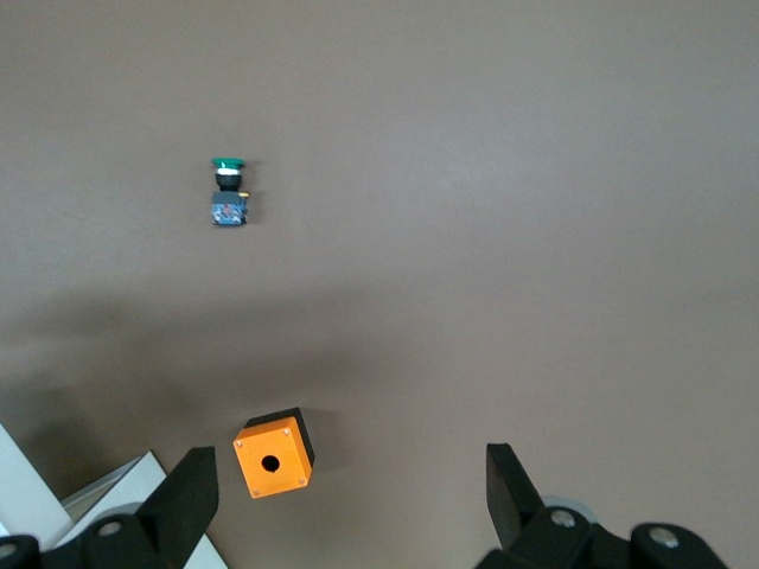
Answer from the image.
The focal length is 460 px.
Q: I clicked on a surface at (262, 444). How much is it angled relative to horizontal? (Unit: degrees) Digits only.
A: 2
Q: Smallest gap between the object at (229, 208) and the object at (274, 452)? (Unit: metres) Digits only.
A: 0.242
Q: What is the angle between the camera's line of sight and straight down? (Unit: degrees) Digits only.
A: 9
